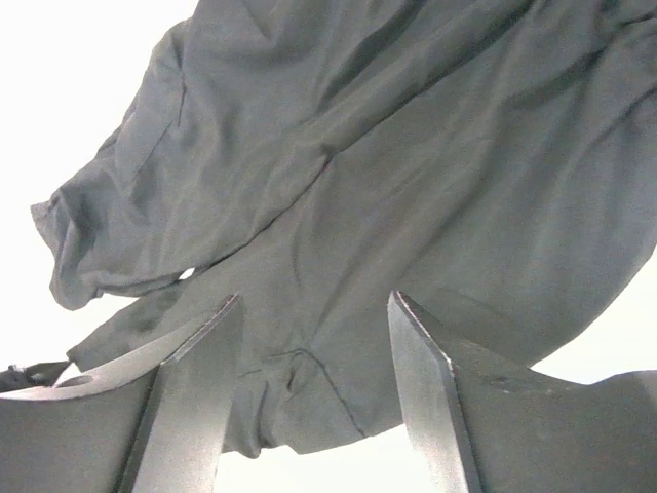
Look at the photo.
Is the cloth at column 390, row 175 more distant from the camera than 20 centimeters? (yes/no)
yes
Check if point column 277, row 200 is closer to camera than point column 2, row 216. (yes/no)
yes
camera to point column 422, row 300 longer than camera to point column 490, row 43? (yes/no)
yes
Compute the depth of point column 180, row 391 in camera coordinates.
about 8.7 centimeters
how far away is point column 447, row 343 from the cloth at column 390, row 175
about 17.2 centimeters
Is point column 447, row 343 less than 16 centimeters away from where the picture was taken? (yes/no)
yes
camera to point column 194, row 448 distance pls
about 9.6 centimeters
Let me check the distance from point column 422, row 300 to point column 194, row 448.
about 18.7 centimeters
